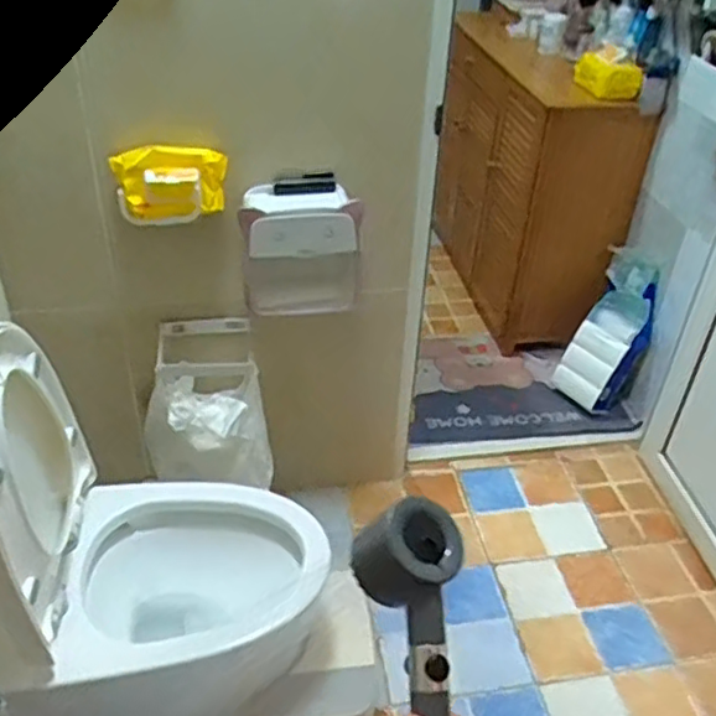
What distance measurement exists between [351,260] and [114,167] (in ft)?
1.421

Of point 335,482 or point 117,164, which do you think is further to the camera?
point 335,482

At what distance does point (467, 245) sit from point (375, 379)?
0.835m

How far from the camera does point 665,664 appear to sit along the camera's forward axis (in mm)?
1466

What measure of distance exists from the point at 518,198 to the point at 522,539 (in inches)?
34.32

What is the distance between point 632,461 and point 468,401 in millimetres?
441

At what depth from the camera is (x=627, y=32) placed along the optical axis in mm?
2010

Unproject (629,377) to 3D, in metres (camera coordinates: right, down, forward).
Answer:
(0.709, 0.050, 1.974)

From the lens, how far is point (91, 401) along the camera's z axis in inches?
61.65

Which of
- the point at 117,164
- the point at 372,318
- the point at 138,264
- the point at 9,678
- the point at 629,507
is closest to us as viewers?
the point at 9,678

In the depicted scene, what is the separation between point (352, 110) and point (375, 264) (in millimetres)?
302

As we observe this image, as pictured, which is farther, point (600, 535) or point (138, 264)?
point (600, 535)

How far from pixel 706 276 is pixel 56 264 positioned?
1.424 meters

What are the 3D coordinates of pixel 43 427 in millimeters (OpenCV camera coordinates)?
(-469, 105, 1131)

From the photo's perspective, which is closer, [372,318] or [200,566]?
[200,566]

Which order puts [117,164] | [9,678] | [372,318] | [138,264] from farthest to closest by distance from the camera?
[372,318] > [138,264] > [117,164] > [9,678]

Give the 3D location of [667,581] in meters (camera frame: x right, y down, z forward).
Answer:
(0.661, 0.478, 1.619)

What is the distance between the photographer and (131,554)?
1.312 metres

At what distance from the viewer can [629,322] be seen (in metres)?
1.929

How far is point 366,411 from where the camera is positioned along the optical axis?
5.567 feet

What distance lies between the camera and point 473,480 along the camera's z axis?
1.807 m

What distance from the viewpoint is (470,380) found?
210.0 centimetres

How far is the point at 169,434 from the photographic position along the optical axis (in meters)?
1.489
